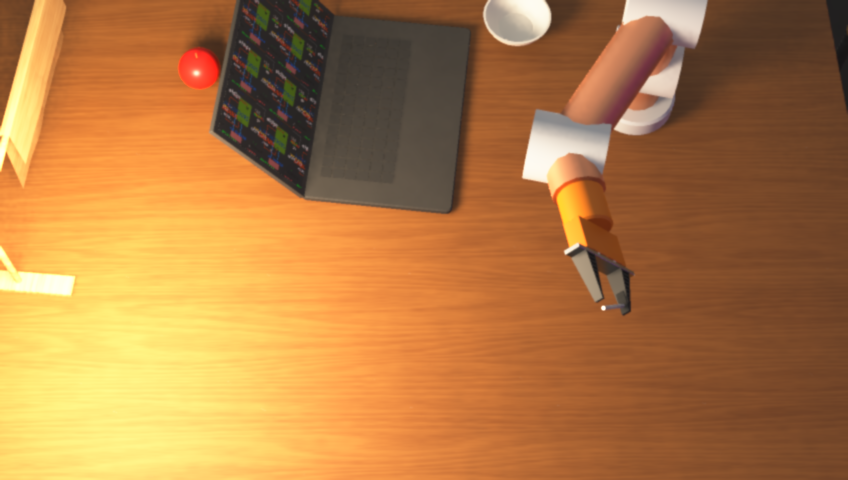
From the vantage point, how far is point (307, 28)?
205.0 cm

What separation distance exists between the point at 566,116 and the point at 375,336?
43.4 centimetres

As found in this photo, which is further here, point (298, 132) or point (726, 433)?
point (298, 132)

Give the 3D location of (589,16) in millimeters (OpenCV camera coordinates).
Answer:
(273, -368, 2140)

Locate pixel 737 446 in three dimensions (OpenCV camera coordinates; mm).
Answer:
(440, 290, 1821)

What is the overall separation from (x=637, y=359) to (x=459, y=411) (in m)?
0.270

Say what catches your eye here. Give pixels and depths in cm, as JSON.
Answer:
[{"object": "bowl", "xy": [517, 20], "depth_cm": 213.0}]

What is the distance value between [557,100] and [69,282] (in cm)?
80.2

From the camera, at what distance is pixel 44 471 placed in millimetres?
1791

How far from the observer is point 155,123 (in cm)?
203.9

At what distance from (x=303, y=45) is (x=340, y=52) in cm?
7.6

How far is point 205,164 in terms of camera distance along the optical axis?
2.007m

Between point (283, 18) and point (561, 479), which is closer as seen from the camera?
point (561, 479)

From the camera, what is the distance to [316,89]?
204.3cm

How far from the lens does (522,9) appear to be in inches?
84.01

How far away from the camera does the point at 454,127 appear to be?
202.9 cm

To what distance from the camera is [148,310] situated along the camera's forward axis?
1.899 meters
